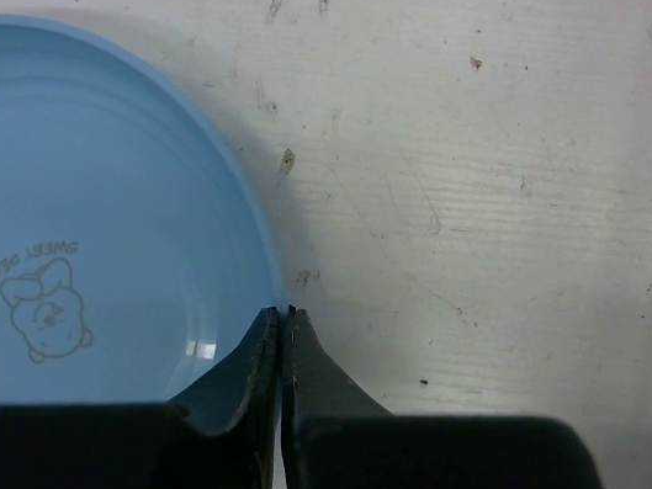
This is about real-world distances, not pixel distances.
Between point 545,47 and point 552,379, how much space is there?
110mm

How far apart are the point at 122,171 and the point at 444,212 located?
111mm

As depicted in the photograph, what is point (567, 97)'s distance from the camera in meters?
0.16

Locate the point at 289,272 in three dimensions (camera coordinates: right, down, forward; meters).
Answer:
(-0.013, 0.010, 0.173)

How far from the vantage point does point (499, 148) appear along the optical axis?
0.16 m

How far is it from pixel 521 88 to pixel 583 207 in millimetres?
44

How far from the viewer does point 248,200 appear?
0.529 feet

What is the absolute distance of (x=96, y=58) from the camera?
15.4cm

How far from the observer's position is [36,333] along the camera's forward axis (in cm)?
16.1

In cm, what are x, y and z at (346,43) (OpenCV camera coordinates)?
(0.7, -6.8, 16.5)

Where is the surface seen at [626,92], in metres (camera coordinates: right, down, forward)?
(0.095, -0.048, 0.156)

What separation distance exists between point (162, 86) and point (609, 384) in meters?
0.18

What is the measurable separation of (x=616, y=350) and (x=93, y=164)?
189 mm

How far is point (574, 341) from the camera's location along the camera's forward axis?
163mm

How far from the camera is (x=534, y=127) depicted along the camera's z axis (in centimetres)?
16.0

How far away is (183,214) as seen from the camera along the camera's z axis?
0.529 feet

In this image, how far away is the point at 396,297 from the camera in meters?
0.17
